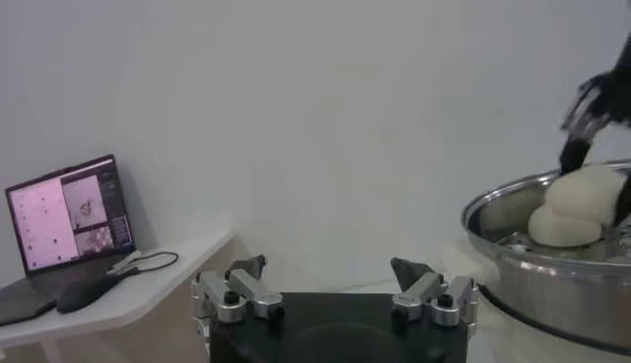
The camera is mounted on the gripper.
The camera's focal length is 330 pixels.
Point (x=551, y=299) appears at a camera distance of twenty-six centimetres.
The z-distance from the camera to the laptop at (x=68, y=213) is eighty-one centimetres.
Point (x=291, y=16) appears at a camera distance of sixty-eight centimetres.
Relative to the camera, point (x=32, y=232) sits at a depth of eighty-three centimetres.
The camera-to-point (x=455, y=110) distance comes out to sixty-five centimetres.
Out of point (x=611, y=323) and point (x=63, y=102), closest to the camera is point (x=611, y=323).
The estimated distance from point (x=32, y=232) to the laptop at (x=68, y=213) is thirteen centimetres.
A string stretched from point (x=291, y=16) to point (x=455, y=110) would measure thirty-nine centimetres.
